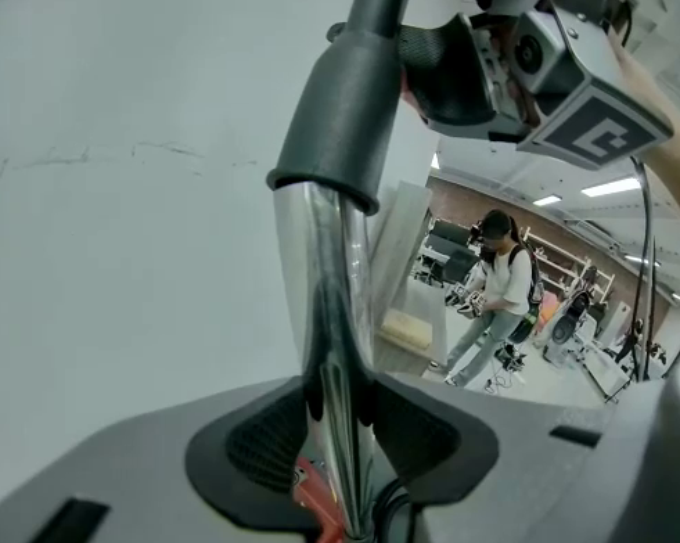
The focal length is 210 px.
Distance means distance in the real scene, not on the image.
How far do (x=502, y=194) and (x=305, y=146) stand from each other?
6.47m

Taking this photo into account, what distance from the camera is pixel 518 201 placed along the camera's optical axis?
429.5 cm

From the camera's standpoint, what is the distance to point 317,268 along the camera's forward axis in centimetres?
8.7

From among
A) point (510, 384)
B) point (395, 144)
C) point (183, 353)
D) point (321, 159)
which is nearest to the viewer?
point (321, 159)

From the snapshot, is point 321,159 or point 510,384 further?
point 510,384

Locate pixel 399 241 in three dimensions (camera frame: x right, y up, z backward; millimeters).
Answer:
(234, 118, -799)

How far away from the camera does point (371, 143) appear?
8.9cm

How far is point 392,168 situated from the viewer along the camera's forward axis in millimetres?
778

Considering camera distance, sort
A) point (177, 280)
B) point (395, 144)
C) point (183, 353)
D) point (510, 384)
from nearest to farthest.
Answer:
point (177, 280) → point (183, 353) → point (395, 144) → point (510, 384)

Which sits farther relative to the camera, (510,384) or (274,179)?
(510,384)

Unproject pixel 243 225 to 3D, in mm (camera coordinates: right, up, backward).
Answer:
(-153, 74, -311)

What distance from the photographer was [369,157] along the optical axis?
89 mm

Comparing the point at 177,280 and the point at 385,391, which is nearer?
the point at 385,391

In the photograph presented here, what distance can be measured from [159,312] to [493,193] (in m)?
6.49

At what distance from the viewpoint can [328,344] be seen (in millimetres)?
89

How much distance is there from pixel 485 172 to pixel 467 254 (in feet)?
9.22

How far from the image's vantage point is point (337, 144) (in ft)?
0.27

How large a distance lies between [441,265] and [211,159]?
3.63 metres

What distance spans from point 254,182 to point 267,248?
0.412ft

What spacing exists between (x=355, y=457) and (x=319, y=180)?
0.468ft

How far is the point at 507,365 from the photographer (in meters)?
2.03

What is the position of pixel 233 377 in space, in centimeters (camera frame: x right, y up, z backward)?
(-23.0, -22.8, -39.2)

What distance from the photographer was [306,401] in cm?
9.6
